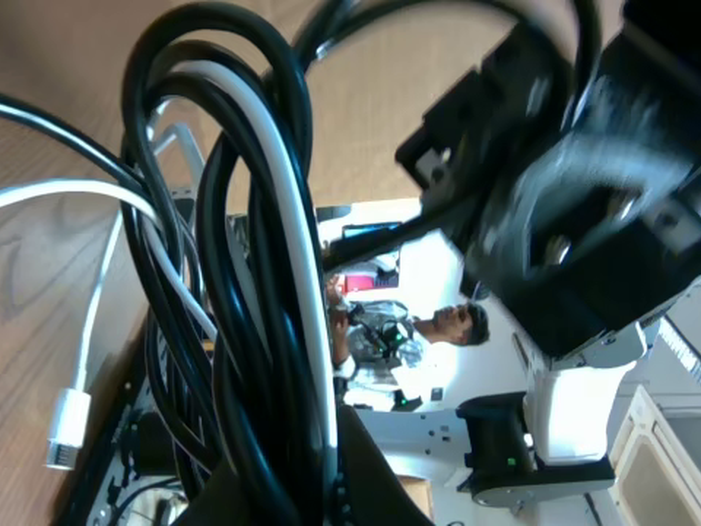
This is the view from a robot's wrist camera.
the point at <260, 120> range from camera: 7.3cm
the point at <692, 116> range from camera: 15.3cm
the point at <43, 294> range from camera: 37.7cm
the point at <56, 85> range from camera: 41.1cm
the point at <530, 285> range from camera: 15.6cm
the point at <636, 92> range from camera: 15.9cm
